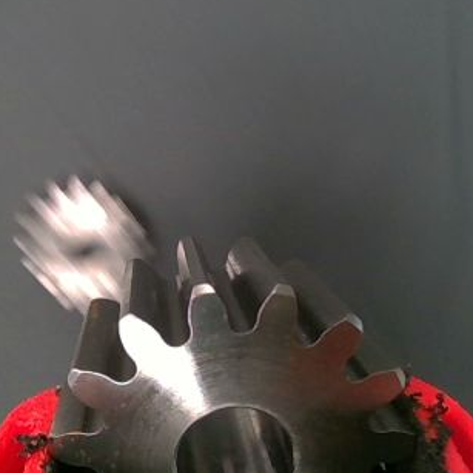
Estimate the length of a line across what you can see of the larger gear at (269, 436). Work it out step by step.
Real size ~ 4.3 cm
Opposite edges: (68, 384), (381, 466)
Size in the image = sqrt((381 - 68)**2 + (466 - 384)**2) = 324 px
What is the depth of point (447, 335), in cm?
25.4
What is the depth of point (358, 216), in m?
0.239
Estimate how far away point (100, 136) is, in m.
0.225
